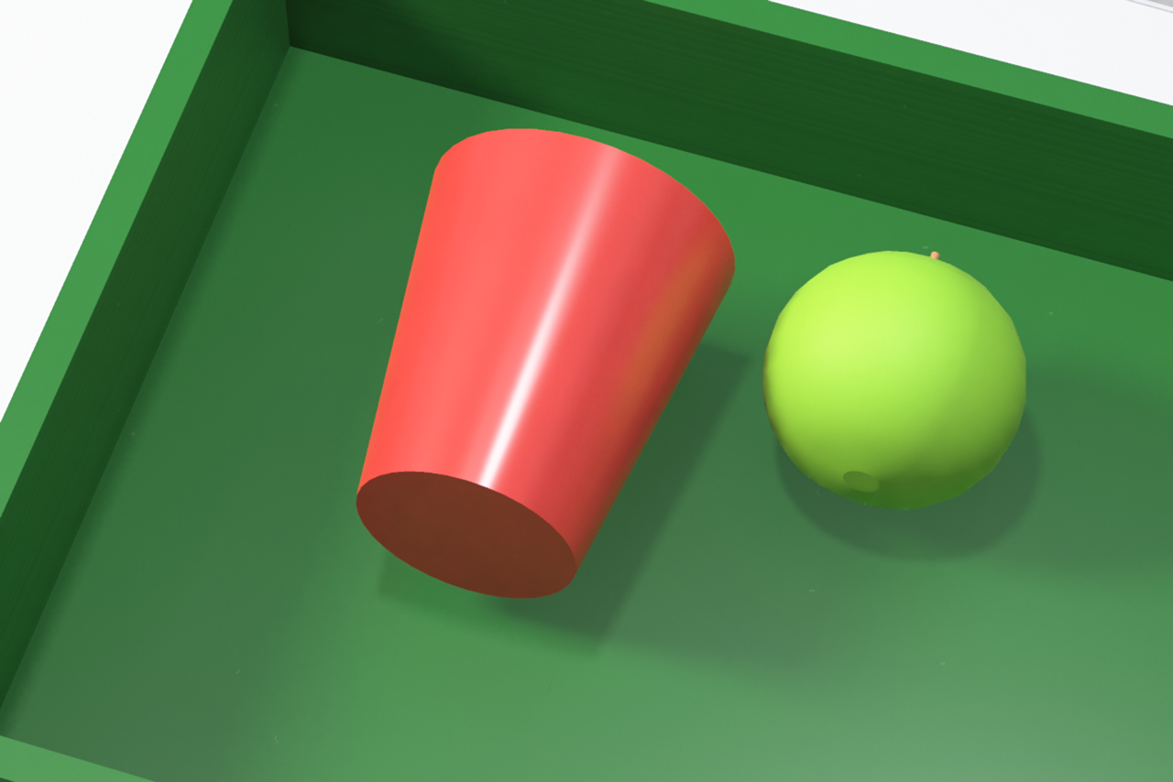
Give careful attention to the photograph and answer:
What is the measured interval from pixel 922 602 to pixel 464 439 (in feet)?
0.498

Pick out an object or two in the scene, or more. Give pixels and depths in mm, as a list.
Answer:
- cup (534, 355): 1117 mm

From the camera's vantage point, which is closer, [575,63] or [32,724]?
[32,724]

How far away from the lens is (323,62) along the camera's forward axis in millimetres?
1267

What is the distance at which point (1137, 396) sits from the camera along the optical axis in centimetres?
120.7

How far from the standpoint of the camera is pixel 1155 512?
1.187m

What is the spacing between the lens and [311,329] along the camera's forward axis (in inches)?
47.94

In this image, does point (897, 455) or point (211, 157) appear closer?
point (897, 455)

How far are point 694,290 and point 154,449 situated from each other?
16.9 centimetres

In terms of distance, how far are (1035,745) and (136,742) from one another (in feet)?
0.827

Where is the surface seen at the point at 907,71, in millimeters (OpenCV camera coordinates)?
(93, -92, 1180)

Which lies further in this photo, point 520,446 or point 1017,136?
point 1017,136

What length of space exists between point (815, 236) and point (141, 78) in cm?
21.5

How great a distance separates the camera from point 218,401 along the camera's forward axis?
120.5 cm

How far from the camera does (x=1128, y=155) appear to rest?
3.873ft

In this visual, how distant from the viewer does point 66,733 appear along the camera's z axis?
1.149 metres

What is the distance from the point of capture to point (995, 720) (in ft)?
3.782

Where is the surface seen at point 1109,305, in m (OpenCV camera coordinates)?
(0.156, -0.026, 1.223)
